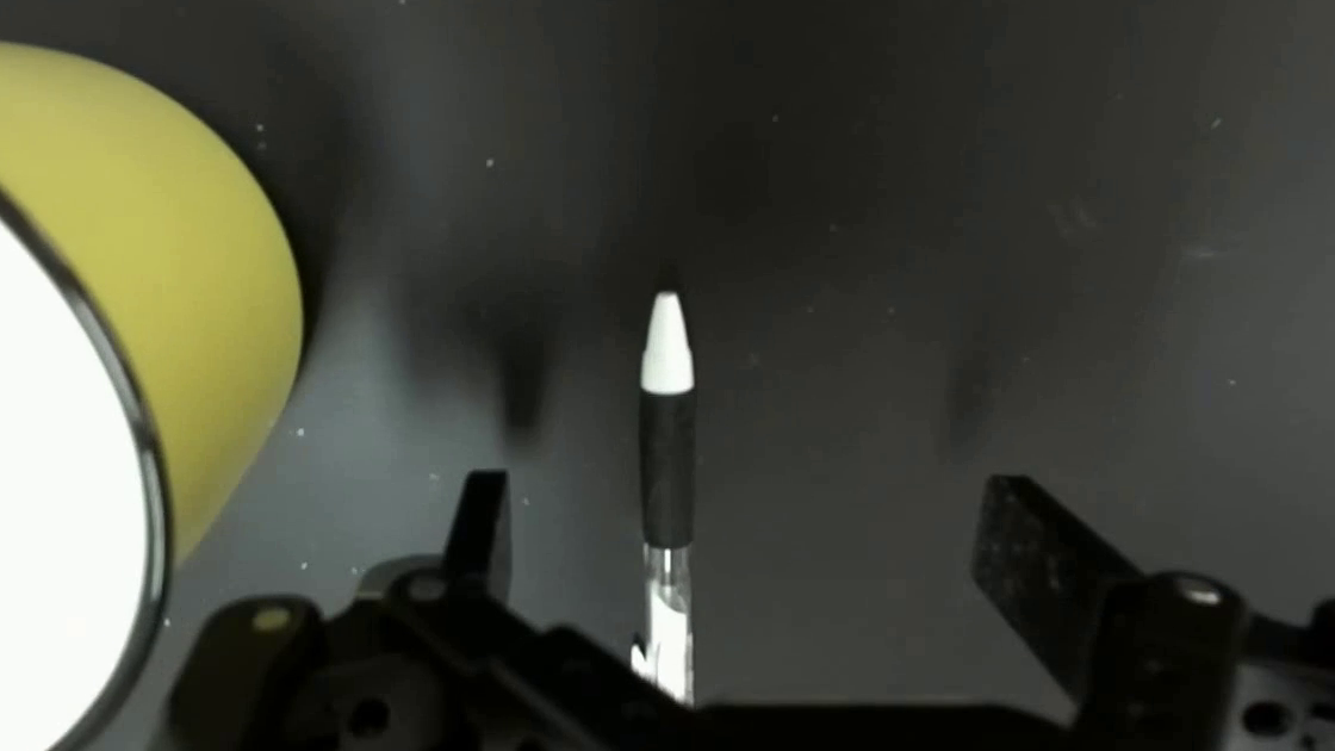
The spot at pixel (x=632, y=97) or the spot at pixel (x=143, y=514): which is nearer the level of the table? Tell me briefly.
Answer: The one that's lower is the spot at pixel (x=632, y=97).
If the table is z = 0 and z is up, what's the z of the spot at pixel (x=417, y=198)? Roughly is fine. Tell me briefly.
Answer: Measured up from the table, the spot at pixel (x=417, y=198) is at 0 cm.
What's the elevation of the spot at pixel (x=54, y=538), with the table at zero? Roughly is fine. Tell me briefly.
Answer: Relative to the table, the height of the spot at pixel (x=54, y=538) is 8 cm.
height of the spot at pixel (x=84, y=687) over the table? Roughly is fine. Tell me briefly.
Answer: Measured up from the table, the spot at pixel (x=84, y=687) is at 9 cm.
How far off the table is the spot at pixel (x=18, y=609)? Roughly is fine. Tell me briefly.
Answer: The spot at pixel (x=18, y=609) is 8 cm above the table.
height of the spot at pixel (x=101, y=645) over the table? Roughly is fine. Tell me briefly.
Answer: Relative to the table, the height of the spot at pixel (x=101, y=645) is 9 cm.
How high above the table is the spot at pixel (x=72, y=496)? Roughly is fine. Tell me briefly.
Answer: Relative to the table, the height of the spot at pixel (x=72, y=496) is 8 cm.
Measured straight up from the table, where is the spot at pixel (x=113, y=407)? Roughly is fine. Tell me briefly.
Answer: Relative to the table, the height of the spot at pixel (x=113, y=407) is 9 cm.
